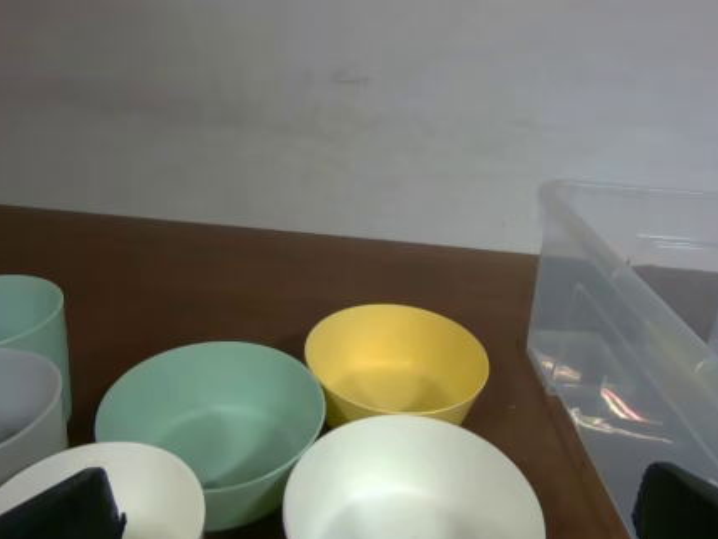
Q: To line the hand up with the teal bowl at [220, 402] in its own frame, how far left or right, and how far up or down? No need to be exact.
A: 10 centimeters left, then 14 centimeters down
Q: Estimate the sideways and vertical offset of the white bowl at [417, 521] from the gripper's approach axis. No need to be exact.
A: 2 centimeters right, then 16 centimeters down
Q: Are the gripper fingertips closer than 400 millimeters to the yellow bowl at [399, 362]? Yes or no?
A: Yes
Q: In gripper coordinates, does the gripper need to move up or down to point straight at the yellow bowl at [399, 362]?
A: Down
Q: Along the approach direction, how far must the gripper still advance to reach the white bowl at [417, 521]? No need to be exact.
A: 14 centimeters
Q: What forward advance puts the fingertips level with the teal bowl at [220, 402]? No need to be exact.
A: 21 centimeters
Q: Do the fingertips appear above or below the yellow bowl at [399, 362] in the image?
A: Below
